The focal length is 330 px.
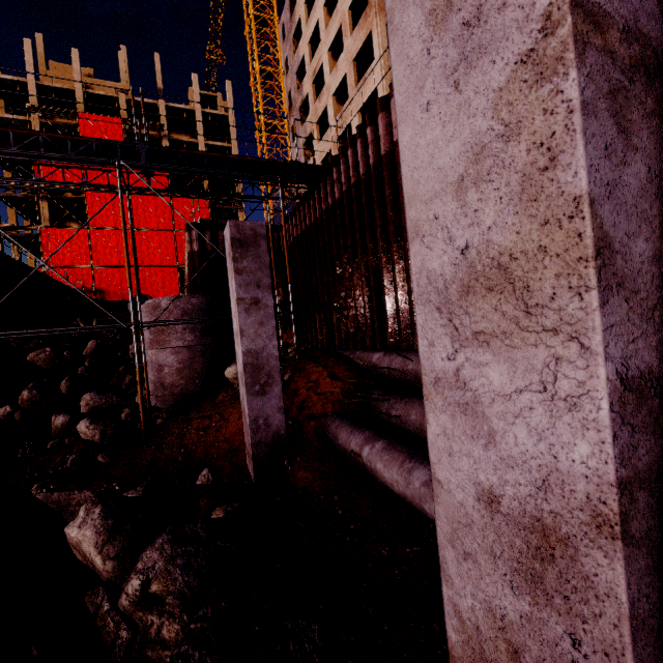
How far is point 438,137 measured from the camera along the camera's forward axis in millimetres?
1066

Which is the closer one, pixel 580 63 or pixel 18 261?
pixel 580 63

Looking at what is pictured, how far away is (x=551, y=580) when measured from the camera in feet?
2.80

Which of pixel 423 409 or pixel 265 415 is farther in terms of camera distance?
pixel 265 415

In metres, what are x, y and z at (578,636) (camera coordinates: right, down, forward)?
(0.60, 0.74, 0.80)

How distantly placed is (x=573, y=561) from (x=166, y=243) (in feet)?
138

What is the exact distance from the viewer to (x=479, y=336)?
993 mm

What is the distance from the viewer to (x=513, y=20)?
81 centimetres

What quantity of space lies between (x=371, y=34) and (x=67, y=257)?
33.8 meters

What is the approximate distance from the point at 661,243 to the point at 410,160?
766 mm

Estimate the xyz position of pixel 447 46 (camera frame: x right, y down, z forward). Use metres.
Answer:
(0.35, -0.86, 1.00)

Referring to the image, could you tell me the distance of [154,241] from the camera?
36.4 metres

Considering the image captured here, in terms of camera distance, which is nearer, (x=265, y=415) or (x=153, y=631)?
(x=153, y=631)

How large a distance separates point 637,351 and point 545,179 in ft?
1.47

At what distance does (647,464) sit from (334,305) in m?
9.98

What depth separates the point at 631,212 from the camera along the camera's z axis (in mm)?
771

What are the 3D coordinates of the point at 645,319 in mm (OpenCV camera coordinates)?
(739, -28, 779)

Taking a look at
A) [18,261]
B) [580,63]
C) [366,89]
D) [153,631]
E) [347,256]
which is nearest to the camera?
[580,63]

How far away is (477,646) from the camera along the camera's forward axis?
3.67ft

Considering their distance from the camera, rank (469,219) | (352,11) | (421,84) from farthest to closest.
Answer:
(352,11) → (421,84) → (469,219)

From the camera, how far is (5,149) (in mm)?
7188

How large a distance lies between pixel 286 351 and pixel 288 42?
1699 inches

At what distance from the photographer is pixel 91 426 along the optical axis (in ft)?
26.2
